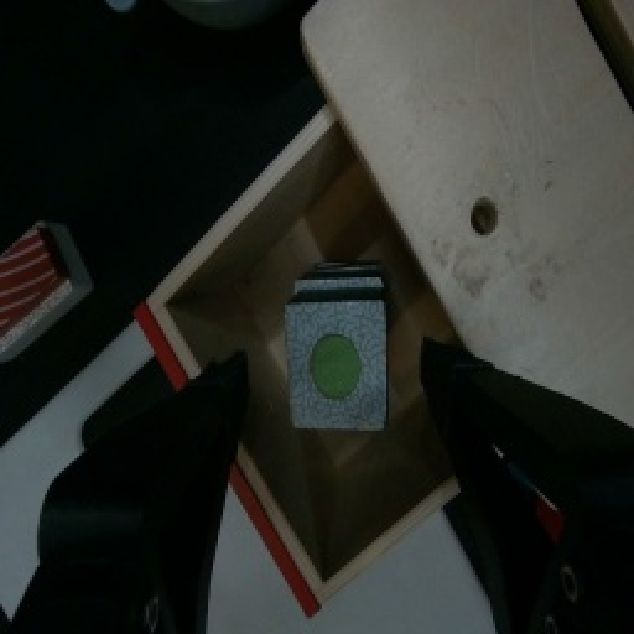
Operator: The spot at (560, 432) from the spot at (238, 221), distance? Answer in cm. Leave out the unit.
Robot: 12.1
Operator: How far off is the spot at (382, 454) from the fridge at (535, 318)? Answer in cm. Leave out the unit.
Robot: Fridge not found
